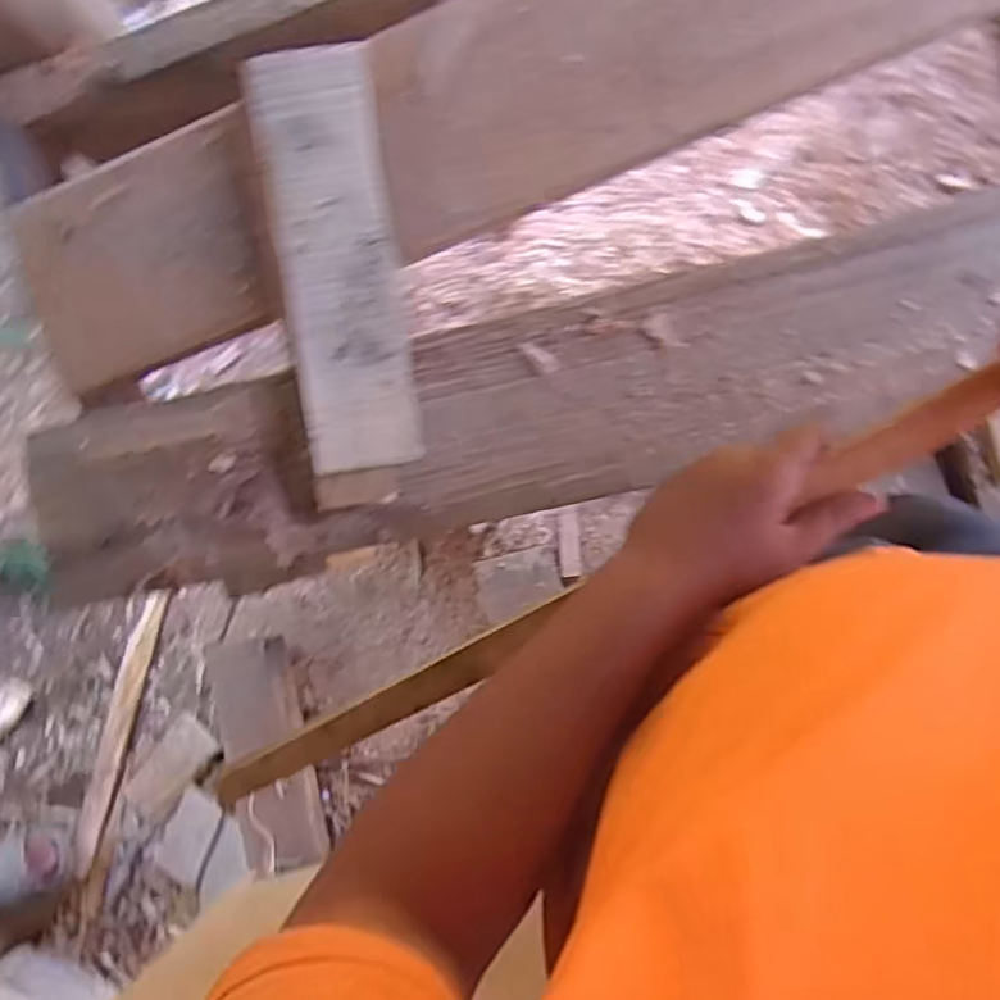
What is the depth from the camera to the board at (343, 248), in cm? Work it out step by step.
Edge pixels: (302, 50), (376, 503)
Physical size across the view: about 35.6 cm
Size in the image = sqrt((376 - 302)^2 + (503 - 50)^2) = 459 px
Focal length: about 790 px
Depth = focal length * physical size / size in the image = 790 * 35.6 / 459 = 61.3 cm
